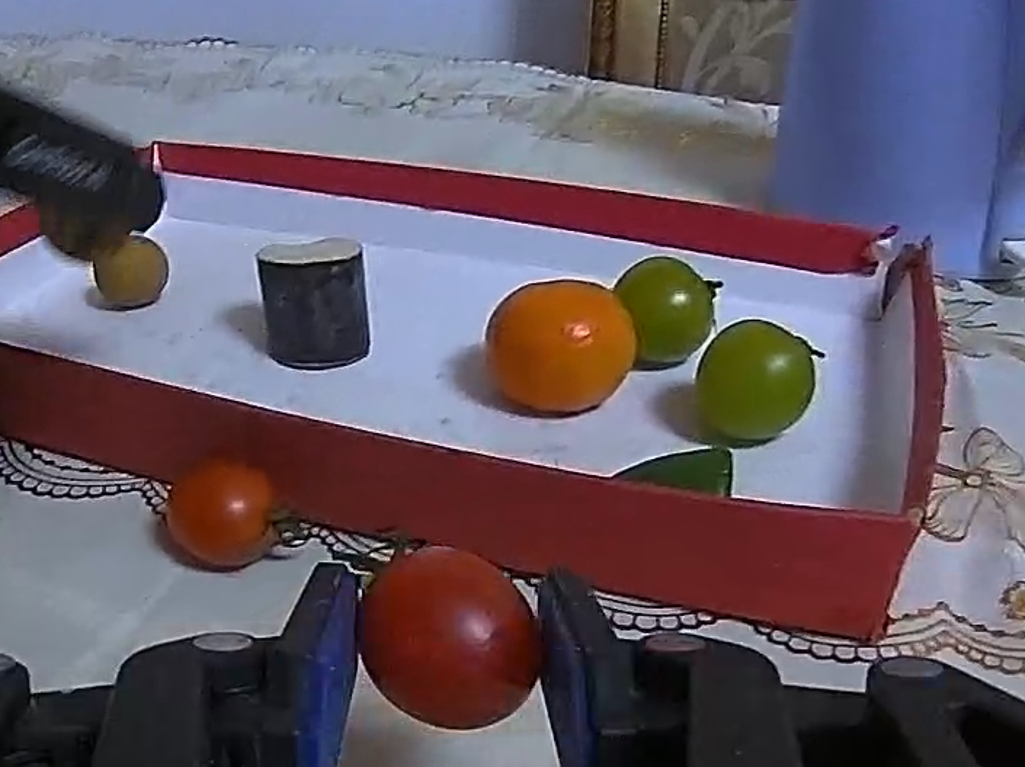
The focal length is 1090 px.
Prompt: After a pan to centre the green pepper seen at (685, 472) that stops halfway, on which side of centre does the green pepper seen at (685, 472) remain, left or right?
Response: Right

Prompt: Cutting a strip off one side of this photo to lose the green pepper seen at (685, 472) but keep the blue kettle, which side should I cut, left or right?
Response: Left

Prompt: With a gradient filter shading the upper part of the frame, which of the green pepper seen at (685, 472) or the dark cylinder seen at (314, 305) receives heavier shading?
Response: The dark cylinder

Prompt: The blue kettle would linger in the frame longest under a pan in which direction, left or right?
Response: Right

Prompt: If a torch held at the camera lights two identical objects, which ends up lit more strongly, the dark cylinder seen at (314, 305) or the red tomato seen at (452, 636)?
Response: The red tomato

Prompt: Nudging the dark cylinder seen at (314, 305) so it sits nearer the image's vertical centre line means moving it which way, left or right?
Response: Right

